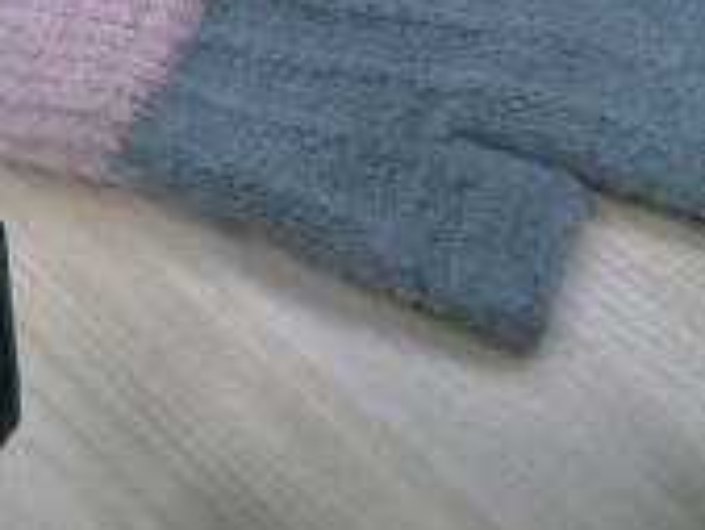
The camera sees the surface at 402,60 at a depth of 140 mm.
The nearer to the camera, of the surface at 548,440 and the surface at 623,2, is the surface at 548,440.
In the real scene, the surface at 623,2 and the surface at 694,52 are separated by 14 mm, point to point.
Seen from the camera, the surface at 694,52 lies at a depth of 143 mm.
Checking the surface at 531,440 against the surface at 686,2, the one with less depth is the surface at 531,440.
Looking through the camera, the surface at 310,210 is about 131 mm away.
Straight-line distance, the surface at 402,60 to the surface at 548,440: 60 mm.
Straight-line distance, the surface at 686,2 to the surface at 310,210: 72 mm.
